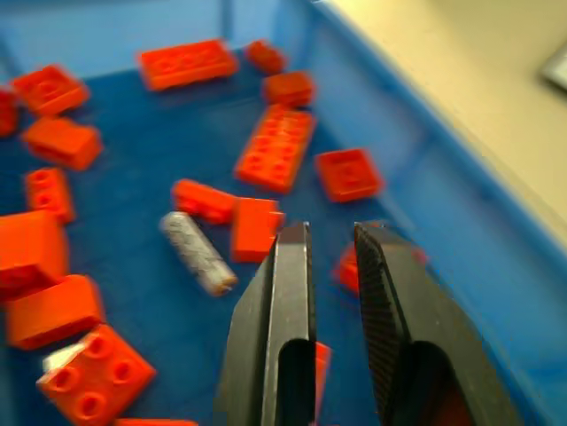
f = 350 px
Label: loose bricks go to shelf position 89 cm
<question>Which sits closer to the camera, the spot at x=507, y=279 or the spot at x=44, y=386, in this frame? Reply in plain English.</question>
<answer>In the depth comparison of the spot at x=507, y=279 and the spot at x=44, y=386, the closer one is the spot at x=44, y=386.</answer>
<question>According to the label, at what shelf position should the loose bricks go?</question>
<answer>The loose bricks should go to the 89 cm shelf position.</answer>
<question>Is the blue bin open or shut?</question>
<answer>Open</answer>
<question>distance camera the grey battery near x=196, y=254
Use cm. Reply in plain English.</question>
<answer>The picture puts the grey battery near x=196, y=254 at a depth of 17.1 cm.</answer>
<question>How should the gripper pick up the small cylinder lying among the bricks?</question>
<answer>Grip it gently across its middle, with one finger on each side, so it doesn't roll away.</answer>
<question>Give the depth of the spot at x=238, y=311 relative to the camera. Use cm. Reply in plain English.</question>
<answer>The depth of the spot at x=238, y=311 is 6.7 cm.</answer>
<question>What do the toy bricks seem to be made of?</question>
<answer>They seem to be made of hard plastic.</answer>
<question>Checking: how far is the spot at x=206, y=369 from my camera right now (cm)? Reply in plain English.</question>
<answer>The spot at x=206, y=369 appears at a camera distance of 15.2 cm.</answer>
